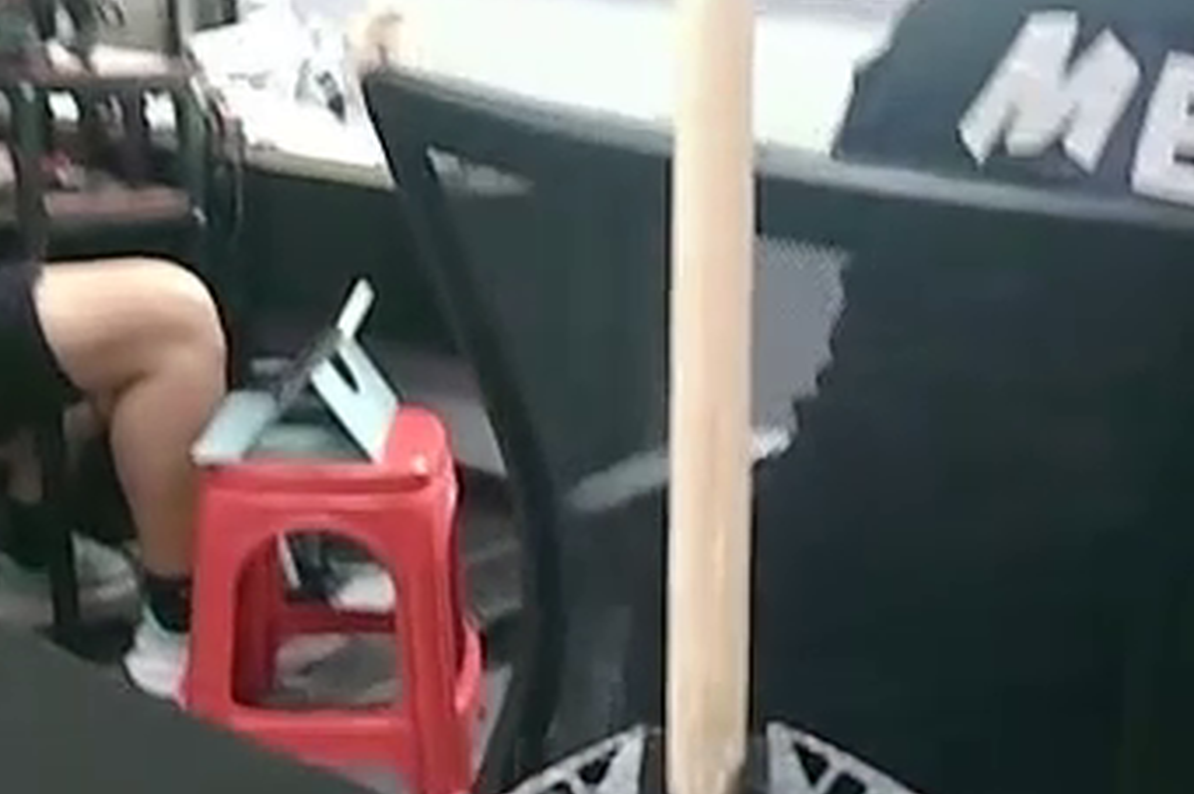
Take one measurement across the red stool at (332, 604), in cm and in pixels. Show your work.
Real size: about 26.0 cm
Endpoints: (193, 594), (462, 615)
Size in the image = sqrt((462 - 193)^2 + (615 - 594)^2) = 270 px
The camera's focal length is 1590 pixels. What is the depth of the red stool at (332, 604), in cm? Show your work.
Distance from the camera = focal length * real size / size in the image = 1590 * 26.0 / 270 = 153.1 cm
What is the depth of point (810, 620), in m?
0.680
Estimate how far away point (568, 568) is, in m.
0.800
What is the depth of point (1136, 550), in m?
0.613
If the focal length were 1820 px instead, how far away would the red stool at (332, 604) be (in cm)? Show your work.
Distance from the camera = focal length * real size / size in the image = 1820 * 26.0 / 270 = 175.3 cm
